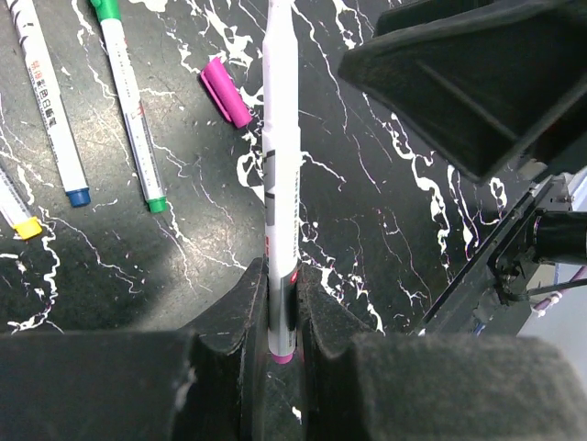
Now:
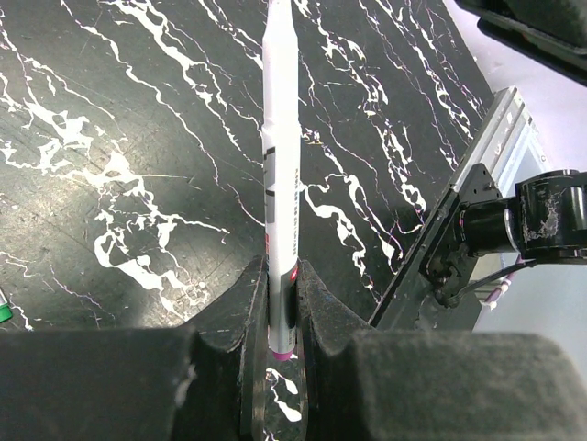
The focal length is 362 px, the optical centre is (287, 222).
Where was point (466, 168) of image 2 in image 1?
[547, 177]
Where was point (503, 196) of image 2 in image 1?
[574, 209]
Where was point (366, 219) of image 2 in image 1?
[456, 201]
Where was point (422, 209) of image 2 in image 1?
[502, 205]
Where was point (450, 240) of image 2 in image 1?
[521, 241]
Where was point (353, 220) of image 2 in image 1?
[445, 199]
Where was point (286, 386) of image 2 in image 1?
hidden
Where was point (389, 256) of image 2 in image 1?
[467, 242]
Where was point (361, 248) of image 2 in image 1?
[446, 228]
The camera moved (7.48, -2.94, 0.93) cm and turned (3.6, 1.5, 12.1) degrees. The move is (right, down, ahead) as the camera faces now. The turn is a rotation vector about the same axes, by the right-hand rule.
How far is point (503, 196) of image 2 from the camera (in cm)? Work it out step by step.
Same point in image 1: (574, 209)
Lens distortion: small
Corrected for the turn = (574, 209) rotated by (-3.6, -1.5, -12.1) degrees = (551, 174)
Disparity in x = 551 - 503 = 48 px
Pixels from centre = 551 - 287 = 264 px
Depth = (focal length × move right - pixels from centre × move ahead) / disparity = (362 × 7.48 - 264 × 0.93) / 48 = (2707.76 - 245.52) / 48 = 2462.24 / 48 = 51.3 cm
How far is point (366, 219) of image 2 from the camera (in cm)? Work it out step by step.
Same point in image 1: (456, 201)
Lens distortion: small
Corrected for the turn = (456, 201) rotated by (-3.6, -1.5, -12.1) degrees = (438, 190)
Disparity in x = 438 - 366 = 72 px
Pixels from centre = 438 - 287 = 151 px
Depth = (focal length × move right - pixels from centre × move ahead) / disparity = (362 × 7.48 - 151 × 0.93) / 72 = (2707.76 - 140.43) / 72 = 2567.33 / 72 = 35.7 cm
